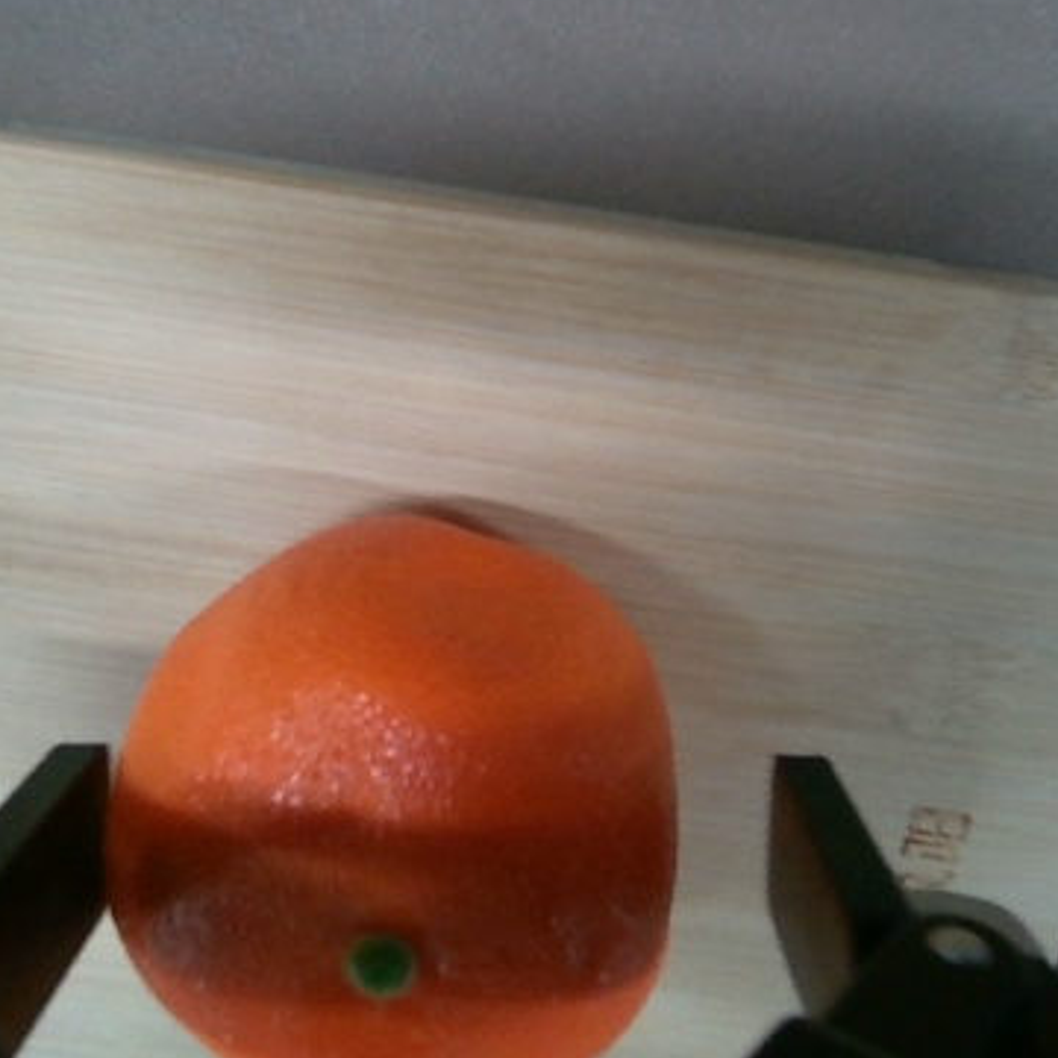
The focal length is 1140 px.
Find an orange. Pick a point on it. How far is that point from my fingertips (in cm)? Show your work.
Where the fingertips would meet: at (443, 819), depth ≈ 16.4 cm
Orange: at (392, 797), depth ≈ 12.4 cm
Ahead = object depth - fingertip depth = 12.4 - 16.4 = -4.0 cm
Right of the fingertips ≈ -0.3 cm
Down from the fingertips ≈ -1.8 cm
Total distance = sqrt(ahead^2 + right^2 + down^2) = sqrt((-4.0)^2 + (-0.3)^2 + (-1.8)^2) = 4.4 cm
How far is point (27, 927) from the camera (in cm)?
12.5
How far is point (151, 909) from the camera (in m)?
0.132
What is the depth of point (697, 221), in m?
0.170
